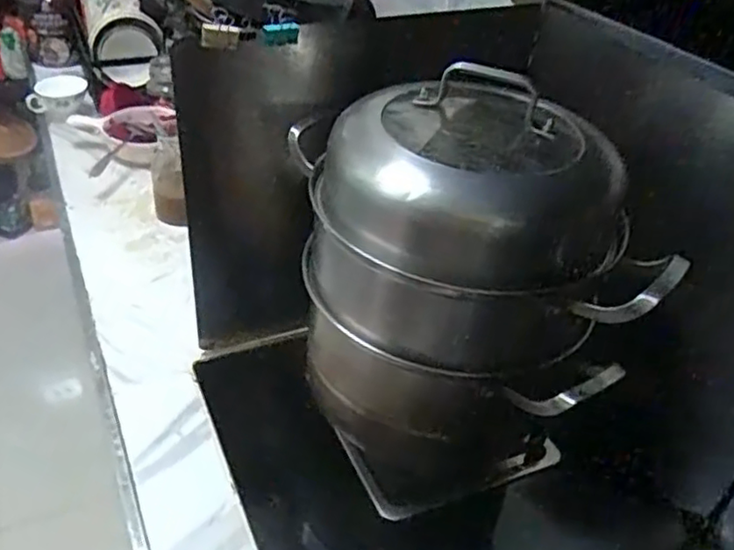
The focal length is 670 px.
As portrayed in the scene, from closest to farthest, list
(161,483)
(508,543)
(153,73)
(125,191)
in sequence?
1. (161,483)
2. (508,543)
3. (125,191)
4. (153,73)

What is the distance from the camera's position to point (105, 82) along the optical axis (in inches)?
51.58

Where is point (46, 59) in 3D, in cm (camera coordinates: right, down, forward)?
(-72.2, -48.8, 144.8)

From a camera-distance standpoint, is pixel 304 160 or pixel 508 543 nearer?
pixel 304 160

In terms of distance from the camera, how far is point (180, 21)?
123.5 centimetres

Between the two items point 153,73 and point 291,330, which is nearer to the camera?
point 291,330

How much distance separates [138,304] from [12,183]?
1.572m

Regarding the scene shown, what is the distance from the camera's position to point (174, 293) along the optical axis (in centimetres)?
90.7

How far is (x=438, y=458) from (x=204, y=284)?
43.2cm

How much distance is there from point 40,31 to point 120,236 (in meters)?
0.727

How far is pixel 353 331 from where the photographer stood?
1.863 ft

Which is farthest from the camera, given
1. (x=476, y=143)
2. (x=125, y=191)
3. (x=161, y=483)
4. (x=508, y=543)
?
(x=125, y=191)

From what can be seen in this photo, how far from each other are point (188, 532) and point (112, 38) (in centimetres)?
105.3

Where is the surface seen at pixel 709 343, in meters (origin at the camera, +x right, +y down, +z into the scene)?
(0.320, 0.065, 0.664)

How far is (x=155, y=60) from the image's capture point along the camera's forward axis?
1262 millimetres

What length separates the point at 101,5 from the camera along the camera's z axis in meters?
1.400

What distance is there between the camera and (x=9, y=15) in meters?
1.961

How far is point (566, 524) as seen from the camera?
2.574 ft

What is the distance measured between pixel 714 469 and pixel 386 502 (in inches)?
12.99

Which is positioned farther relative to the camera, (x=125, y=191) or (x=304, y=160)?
(x=125, y=191)

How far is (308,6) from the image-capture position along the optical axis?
1.022 metres

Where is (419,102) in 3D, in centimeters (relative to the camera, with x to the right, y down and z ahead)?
(4.3, -14.5, 56.7)

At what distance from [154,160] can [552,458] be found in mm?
772
